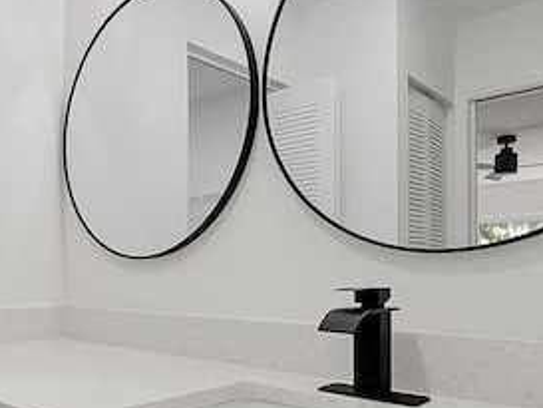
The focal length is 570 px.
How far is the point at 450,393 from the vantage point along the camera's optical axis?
1.06 metres

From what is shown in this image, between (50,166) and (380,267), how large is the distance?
108cm

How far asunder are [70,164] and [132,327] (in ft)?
1.88

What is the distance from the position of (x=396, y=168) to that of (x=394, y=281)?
22 cm

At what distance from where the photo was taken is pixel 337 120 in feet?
4.18

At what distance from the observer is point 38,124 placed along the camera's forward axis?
171 cm

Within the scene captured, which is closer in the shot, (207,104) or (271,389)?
(271,389)

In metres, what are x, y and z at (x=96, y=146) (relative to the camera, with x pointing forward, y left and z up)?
(1.68, 0.53, 0.17)

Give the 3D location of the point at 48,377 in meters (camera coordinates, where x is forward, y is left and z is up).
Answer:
(1.06, 0.45, -0.35)

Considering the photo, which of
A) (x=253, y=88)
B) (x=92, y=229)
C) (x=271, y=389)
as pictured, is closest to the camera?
(x=271, y=389)

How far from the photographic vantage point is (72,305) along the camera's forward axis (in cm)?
168

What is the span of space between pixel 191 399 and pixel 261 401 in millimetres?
169

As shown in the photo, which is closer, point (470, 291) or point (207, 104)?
point (470, 291)

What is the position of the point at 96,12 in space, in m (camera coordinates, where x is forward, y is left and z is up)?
(1.76, 0.54, 0.58)

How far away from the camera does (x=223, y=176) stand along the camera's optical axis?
4.62 feet

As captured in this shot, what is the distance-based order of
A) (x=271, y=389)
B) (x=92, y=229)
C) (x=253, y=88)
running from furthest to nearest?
(x=92, y=229), (x=253, y=88), (x=271, y=389)

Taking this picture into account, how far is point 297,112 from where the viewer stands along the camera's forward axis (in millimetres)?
1322

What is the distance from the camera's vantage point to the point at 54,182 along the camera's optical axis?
1.74 m

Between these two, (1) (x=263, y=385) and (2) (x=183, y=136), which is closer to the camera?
(1) (x=263, y=385)

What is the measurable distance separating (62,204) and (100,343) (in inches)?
18.9

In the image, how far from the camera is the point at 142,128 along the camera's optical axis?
160cm

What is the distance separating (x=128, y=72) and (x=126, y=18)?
6.1 inches

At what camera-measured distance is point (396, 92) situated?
47.9 inches
